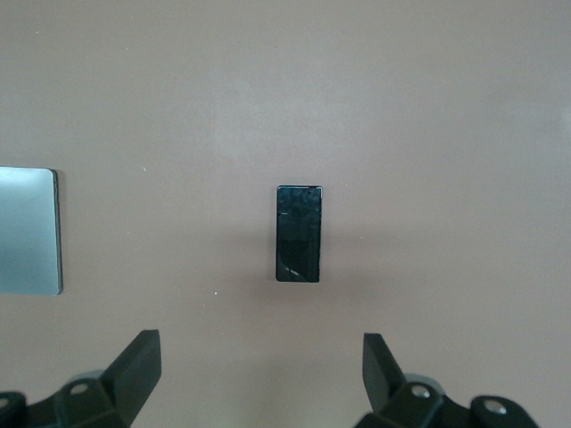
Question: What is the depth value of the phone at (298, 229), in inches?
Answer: 21.8

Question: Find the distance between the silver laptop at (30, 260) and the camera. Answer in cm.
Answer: 56.7

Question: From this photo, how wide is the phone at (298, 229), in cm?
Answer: 7.0

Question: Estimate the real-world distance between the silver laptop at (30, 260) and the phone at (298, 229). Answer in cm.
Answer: 44.6

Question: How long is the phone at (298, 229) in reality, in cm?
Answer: 15.5

